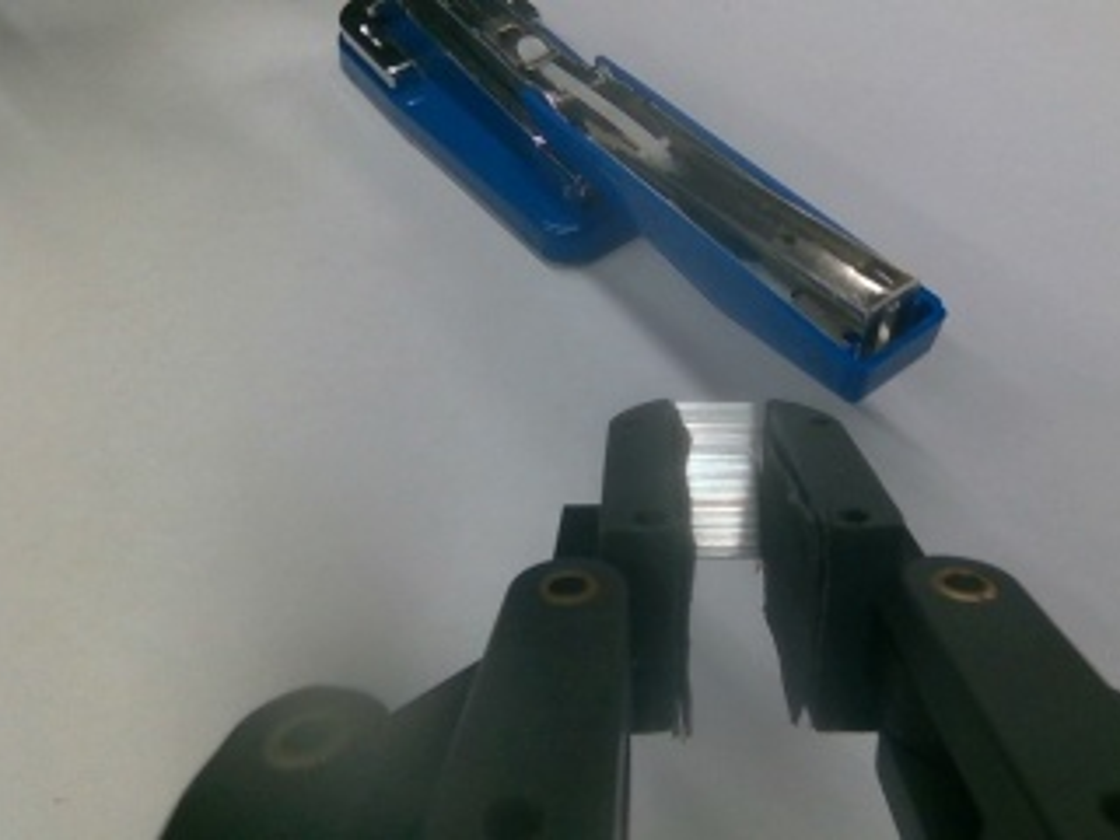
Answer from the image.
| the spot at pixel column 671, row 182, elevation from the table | 3.3 centimetres |
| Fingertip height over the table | 4.2 centimetres |
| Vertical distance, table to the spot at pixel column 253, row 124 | 0.0 centimetres |
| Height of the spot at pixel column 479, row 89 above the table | 1.8 centimetres |
